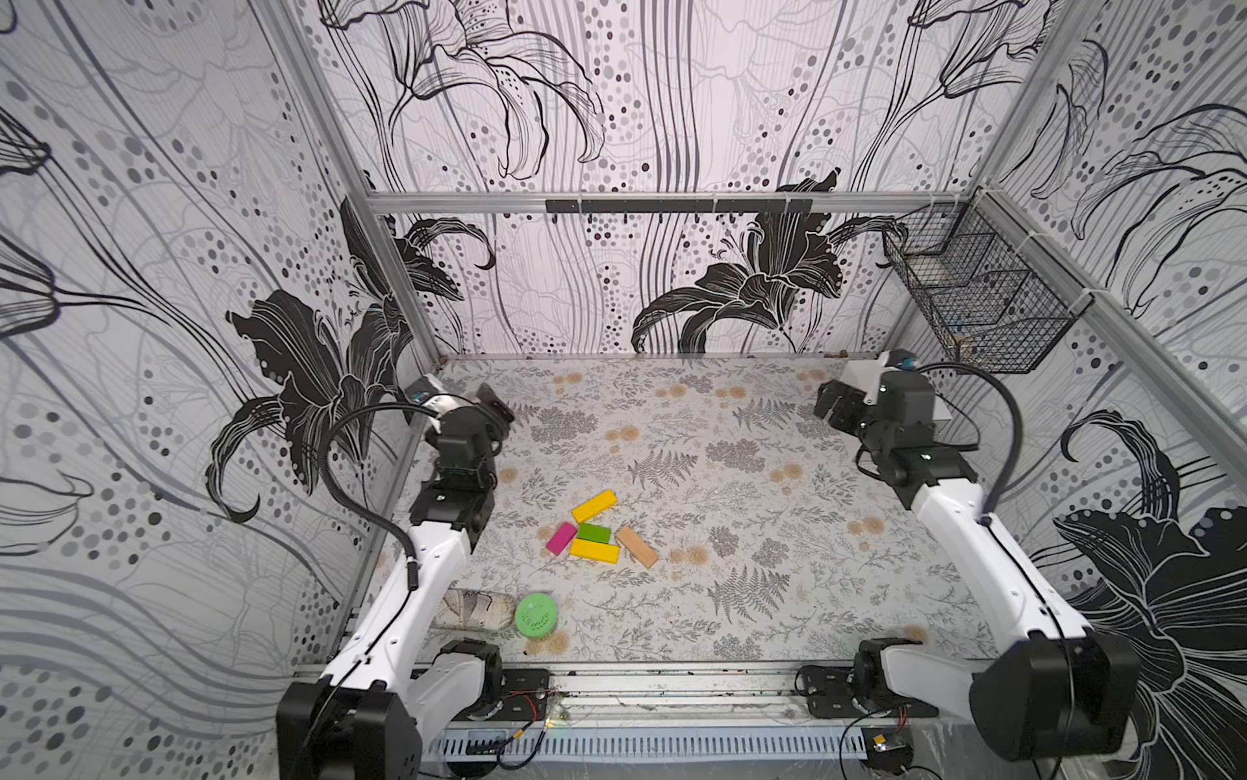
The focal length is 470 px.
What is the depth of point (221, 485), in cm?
63.8
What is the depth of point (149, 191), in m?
0.54
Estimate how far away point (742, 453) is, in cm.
105.0
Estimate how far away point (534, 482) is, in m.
1.01
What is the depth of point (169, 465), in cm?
56.8
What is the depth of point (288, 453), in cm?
75.9
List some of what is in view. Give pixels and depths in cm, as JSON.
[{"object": "green round lid", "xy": [536, 615], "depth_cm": 79.1}, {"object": "black wire basket", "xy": [986, 288], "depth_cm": 90.8}]
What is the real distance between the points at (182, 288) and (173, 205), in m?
0.10
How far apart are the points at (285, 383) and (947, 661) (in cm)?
99.3
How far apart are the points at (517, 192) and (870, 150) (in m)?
0.68
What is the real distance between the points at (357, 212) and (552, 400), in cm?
54.9
